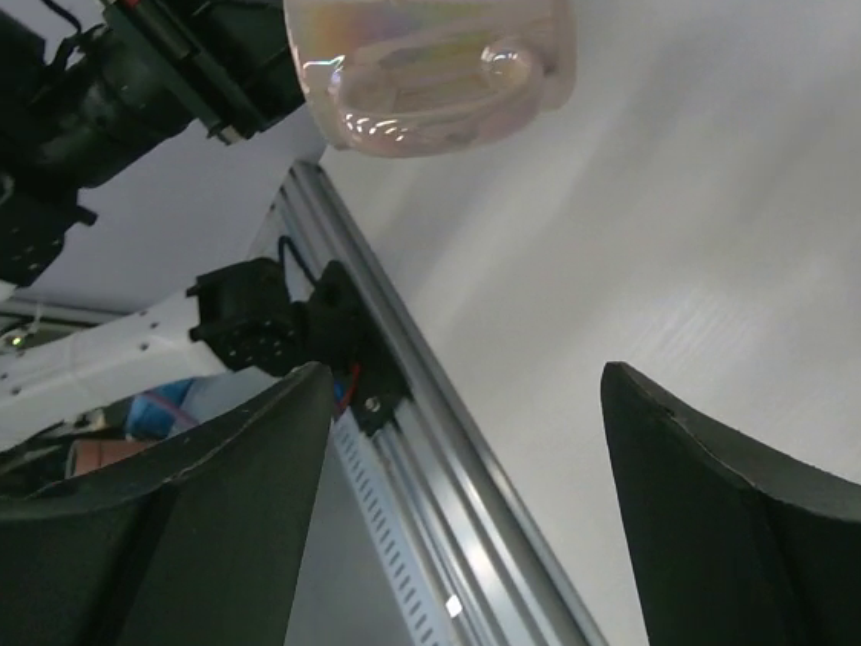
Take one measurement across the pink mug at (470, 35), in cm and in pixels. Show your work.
Real size: about 11.4 cm
Edges: (297, 74), (571, 13)
Size in the image = sqrt((571 - 297)^2 + (74 - 13)^2) = 281 px
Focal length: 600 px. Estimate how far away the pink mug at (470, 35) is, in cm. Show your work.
Distance = focal length * real size / size in the image = 600 * 11.4 / 281 = 24.3 cm
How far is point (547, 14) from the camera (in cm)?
23.7
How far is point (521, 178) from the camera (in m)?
0.466
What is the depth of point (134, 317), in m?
0.489
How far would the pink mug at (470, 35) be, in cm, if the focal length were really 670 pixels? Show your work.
Distance = focal length * real size / size in the image = 670 * 11.4 / 281 = 27.2 cm
